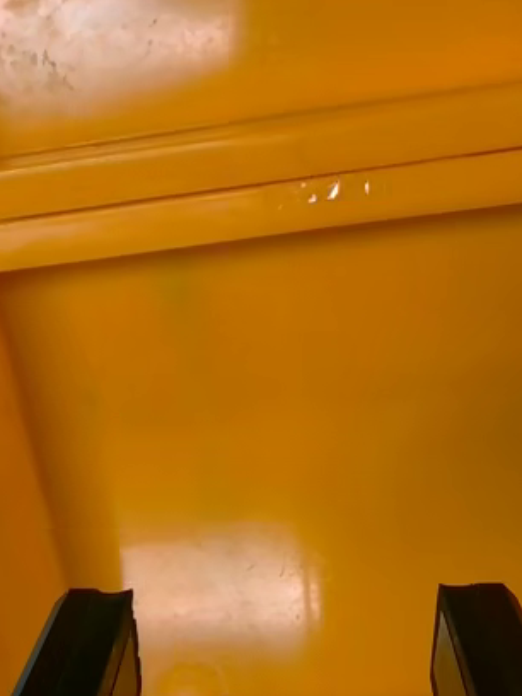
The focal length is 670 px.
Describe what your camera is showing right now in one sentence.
I see the smooth, glossy orange-yellow surfaces of what looks like an empty bin, with patches of reflected light and the dark tips of my two gripper fingers at the bottom of the view.
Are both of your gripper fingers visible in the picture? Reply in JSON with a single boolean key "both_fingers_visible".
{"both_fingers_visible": true}
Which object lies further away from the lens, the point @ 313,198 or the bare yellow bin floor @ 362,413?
the bare yellow bin floor
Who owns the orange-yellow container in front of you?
I can't tell who owns it from this photo.
